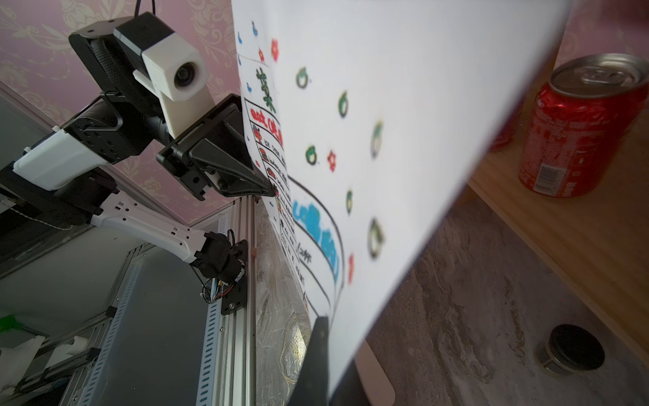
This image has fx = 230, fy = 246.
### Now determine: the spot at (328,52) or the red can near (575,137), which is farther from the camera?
The red can near (575,137)

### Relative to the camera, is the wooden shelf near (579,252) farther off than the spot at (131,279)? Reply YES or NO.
NO

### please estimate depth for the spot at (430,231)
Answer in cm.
4.8 centimeters

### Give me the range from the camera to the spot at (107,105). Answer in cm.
25.5 centimeters

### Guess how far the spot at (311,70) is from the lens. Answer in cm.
6.9 centimeters

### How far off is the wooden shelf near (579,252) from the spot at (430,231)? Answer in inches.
10.7 inches

